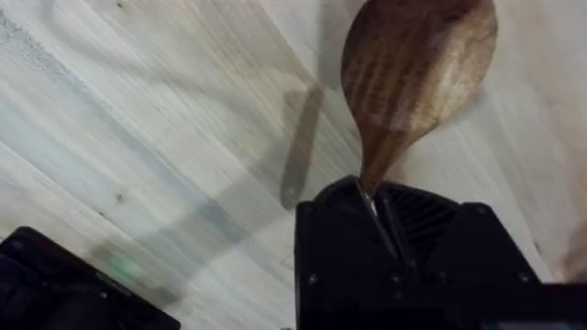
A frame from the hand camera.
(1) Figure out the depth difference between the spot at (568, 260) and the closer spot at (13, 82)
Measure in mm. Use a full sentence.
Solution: Relative to the spot at (13, 82), the spot at (568, 260) is further back by 130 millimetres.
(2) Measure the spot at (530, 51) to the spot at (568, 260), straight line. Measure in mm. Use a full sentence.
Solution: The spot at (568, 260) lies at a distance from the spot at (530, 51) of about 261 millimetres.
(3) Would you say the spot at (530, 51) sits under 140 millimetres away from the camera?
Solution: no
